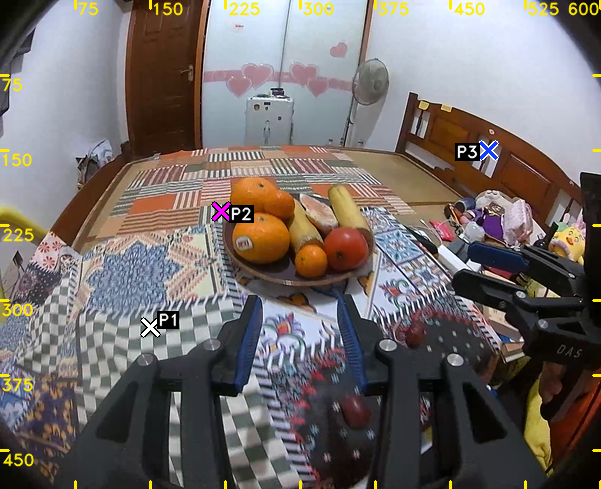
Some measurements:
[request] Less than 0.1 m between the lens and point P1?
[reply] No.
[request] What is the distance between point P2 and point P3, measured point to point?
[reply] 1.410 m.
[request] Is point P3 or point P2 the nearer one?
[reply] Point P2.
